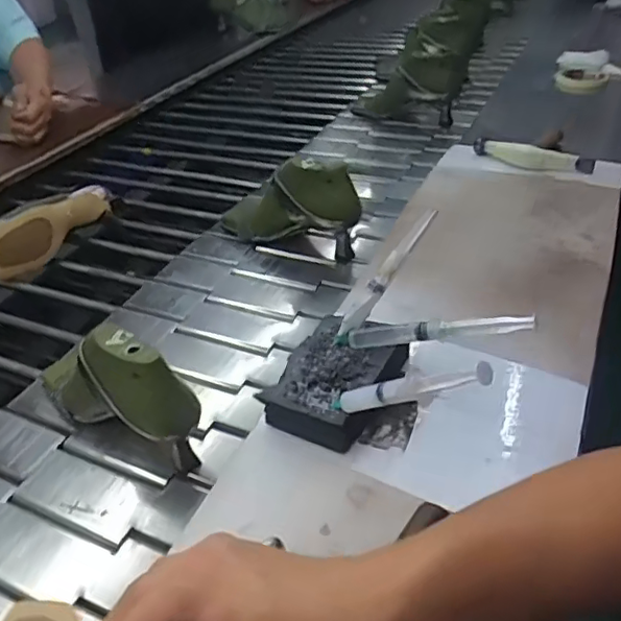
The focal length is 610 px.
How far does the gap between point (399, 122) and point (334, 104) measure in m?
0.19

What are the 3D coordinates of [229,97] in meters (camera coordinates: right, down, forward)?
(-0.197, -0.515, 1.475)

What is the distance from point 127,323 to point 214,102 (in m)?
0.89

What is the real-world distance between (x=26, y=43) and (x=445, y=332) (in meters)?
1.25

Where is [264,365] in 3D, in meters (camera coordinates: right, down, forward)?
(-0.050, 0.061, 0.666)

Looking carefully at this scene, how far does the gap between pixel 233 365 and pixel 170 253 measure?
298mm

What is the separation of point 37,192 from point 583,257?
0.91 meters

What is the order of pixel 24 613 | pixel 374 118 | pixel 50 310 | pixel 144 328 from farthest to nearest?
1. pixel 374 118
2. pixel 50 310
3. pixel 144 328
4. pixel 24 613

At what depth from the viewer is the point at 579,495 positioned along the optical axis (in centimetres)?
35.3

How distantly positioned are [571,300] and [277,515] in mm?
408

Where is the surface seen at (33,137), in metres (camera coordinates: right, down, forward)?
(-0.507, -0.318, 1.119)

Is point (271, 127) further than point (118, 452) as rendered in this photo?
Yes

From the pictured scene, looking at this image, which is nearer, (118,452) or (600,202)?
(118,452)

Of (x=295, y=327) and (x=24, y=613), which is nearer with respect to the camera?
(x=24, y=613)

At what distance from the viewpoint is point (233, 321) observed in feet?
2.38

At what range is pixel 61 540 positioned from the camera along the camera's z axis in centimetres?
50.8

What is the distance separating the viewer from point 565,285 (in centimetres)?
65.9

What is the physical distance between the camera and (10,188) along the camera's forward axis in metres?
1.09

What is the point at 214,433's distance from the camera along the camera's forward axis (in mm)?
595

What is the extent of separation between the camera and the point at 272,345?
681 mm

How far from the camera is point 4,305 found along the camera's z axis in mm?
816

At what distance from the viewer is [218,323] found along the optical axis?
28.56 inches

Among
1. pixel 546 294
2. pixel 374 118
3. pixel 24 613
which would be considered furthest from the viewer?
pixel 374 118
